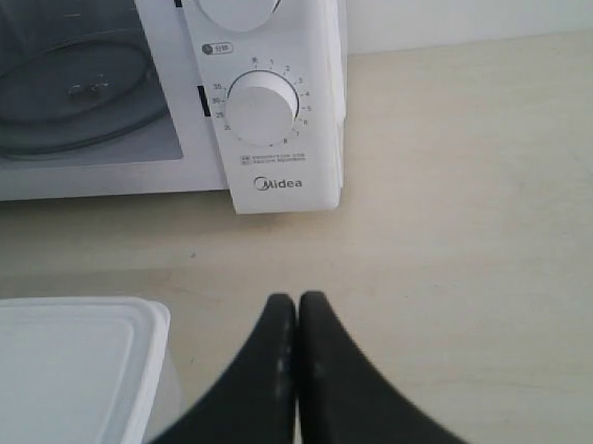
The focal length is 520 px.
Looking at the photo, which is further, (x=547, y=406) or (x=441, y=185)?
(x=441, y=185)

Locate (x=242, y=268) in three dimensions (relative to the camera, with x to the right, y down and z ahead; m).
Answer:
(-0.040, 0.034, 0.383)

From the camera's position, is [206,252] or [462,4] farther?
[462,4]

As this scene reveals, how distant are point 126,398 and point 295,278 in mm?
162

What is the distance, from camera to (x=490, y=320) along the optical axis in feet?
1.05

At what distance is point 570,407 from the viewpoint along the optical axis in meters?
0.27

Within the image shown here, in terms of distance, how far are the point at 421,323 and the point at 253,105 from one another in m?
0.17

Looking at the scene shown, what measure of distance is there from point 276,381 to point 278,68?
0.26 meters

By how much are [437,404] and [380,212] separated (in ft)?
0.55

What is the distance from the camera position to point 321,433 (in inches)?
2.77

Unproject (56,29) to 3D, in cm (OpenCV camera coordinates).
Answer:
(-30.4, -24.3, 64.5)

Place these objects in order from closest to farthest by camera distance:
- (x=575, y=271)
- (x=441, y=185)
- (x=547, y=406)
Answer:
1. (x=547, y=406)
2. (x=575, y=271)
3. (x=441, y=185)

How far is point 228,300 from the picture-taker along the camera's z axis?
362mm

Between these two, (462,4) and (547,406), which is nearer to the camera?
(547,406)

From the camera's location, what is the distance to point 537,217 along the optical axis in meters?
0.39

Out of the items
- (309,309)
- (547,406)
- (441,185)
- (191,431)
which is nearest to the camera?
(191,431)

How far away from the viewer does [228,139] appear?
351mm

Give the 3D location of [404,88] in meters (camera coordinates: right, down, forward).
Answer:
(0.122, -0.150, 0.573)

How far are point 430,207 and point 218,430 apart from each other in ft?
1.18

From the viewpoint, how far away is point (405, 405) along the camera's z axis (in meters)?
0.07

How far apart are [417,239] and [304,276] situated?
0.292 feet

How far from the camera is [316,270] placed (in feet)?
1.22

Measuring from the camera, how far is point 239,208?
394 millimetres
